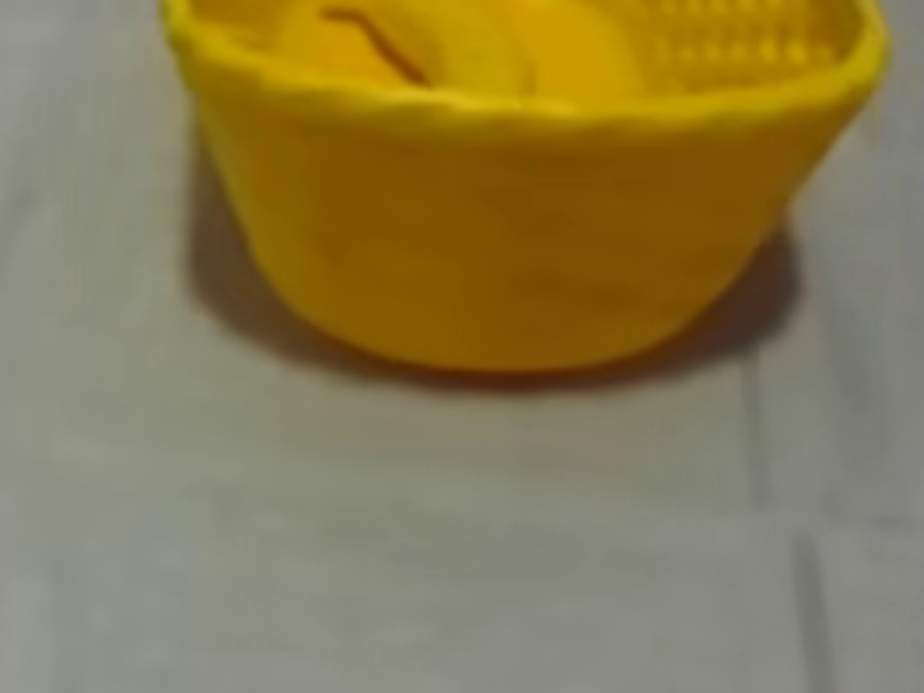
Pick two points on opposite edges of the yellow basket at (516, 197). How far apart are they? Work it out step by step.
True span ≈ 15.2 cm
Edge pixels: (197, 120), (848, 120)
Span in pixels = 848 − 197 = 651 px
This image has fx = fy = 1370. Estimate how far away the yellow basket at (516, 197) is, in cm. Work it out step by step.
Distance from the camera = focal length × true span ÷ span in pixels = 1370 × 15.2 ÷ 651 = 32.0 cm
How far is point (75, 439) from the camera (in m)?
0.336
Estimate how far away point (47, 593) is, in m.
0.309
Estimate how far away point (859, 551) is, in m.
0.355
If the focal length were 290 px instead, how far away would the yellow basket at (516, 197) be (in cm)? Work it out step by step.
Distance from the camera = focal length × true span ÷ span in pixels = 290 × 15.2 ÷ 651 = 6.8 cm
